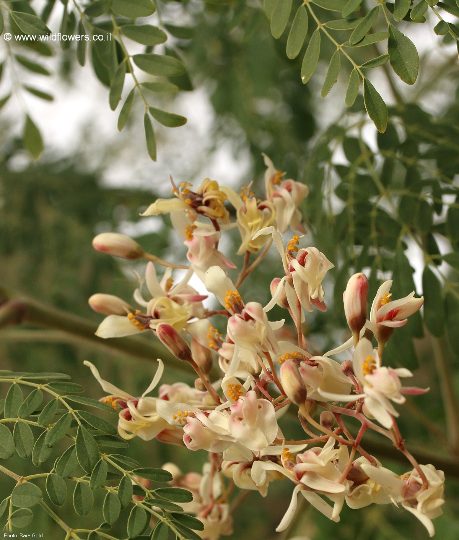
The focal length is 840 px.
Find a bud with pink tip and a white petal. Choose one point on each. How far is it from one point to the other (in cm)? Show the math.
Bud with pink tip: pixel (356, 303), depth ~ 15.9 cm
White petal: pixel (106, 384), depth ~ 17.6 cm
Gap in the image plane ~ 5.3 cm
Depth gap = 17.6 - 15.9 = 1.7 cm
Straight-line distance = sqrt(gap in the image plane**2 + depth gap**2) = sqrt(5.3**2 + 1.7**2) = 5.6 cm
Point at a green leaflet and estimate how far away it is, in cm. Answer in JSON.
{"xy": [402, 55], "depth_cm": 16.3}
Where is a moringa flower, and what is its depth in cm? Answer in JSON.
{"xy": [376, 385], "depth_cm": 14.1}
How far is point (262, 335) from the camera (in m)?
0.156
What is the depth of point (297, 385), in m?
0.150
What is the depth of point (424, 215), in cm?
22.5
